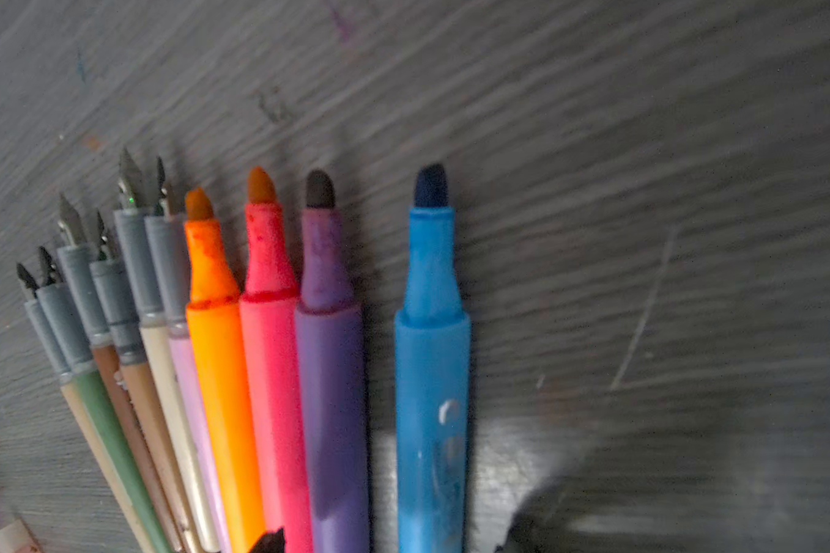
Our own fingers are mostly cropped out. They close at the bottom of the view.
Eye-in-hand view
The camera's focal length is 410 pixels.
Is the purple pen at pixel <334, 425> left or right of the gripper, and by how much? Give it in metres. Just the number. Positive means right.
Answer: -0.013
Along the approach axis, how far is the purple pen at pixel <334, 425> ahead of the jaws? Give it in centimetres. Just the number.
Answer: 1.2
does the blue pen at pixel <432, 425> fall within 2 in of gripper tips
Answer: yes
